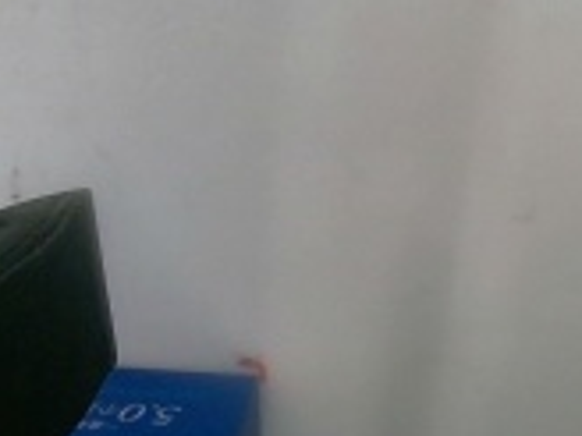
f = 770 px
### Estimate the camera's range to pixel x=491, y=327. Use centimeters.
Estimated at 24.7 centimeters.

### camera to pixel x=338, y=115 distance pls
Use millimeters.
Depth: 234 millimeters.

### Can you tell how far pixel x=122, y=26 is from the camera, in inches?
Around 9.3 inches.

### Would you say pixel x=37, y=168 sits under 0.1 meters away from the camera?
no

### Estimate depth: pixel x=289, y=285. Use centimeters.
I'd estimate 25.2 centimeters.

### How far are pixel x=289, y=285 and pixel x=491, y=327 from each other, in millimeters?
About 67 millimeters, straight-line.

